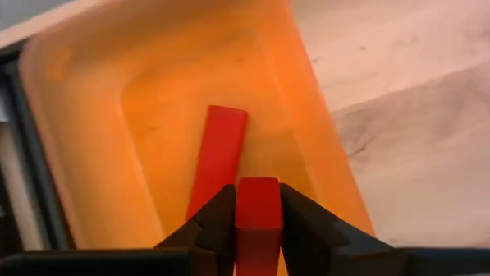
**Question:** A robot must accept the correct claim about distance to the camera. Which does it accept: the red block at pixel (258, 204) is nearer or the bar is nearer?
**Answer:** the red block is nearer

**Question:** If an ultrasonic sensor beside the lens pinged both, which echo would return first: the bar or the red block at pixel (258, 204)?
**Answer:** the red block

